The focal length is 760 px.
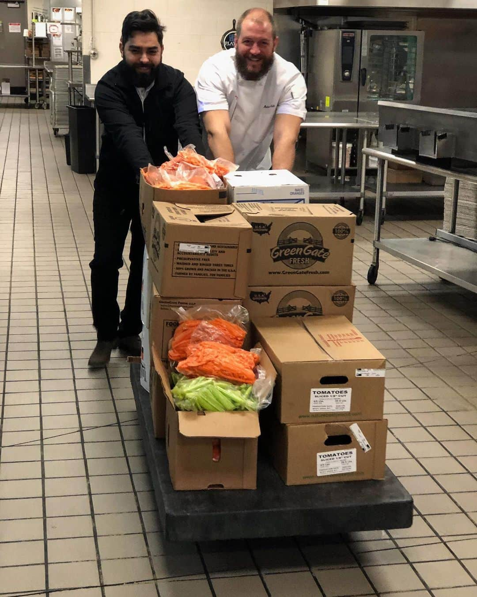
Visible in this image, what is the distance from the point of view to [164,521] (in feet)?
6.88

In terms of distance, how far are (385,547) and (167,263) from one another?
3.63 ft

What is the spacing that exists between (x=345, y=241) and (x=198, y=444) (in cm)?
83

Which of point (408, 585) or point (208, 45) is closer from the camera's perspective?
point (408, 585)

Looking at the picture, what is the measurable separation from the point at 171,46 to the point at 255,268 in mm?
7599

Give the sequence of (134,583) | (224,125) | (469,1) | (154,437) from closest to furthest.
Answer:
(134,583) < (154,437) < (224,125) < (469,1)

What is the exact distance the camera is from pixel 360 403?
226cm

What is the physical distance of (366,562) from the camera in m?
2.28

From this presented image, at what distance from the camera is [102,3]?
8.96 meters

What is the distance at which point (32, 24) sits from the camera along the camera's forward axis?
18.0m

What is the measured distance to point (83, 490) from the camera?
8.60 ft

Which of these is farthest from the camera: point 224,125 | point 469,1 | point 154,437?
point 469,1

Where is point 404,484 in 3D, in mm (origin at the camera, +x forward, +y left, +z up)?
(2730, -595, -668)

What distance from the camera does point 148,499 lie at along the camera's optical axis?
2.57 meters

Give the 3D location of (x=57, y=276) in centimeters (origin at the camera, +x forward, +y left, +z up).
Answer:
(524, 124, 15)

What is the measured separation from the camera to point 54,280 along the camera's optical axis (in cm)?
514

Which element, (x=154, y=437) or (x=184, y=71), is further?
(x=184, y=71)

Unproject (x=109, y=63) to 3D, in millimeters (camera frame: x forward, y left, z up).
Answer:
(9328, 1583, 2871)

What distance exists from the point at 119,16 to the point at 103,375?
21.9 feet

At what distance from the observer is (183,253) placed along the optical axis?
7.63 feet

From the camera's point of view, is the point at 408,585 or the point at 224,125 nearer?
the point at 408,585

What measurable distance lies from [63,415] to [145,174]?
109 cm

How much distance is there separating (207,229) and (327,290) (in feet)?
1.59
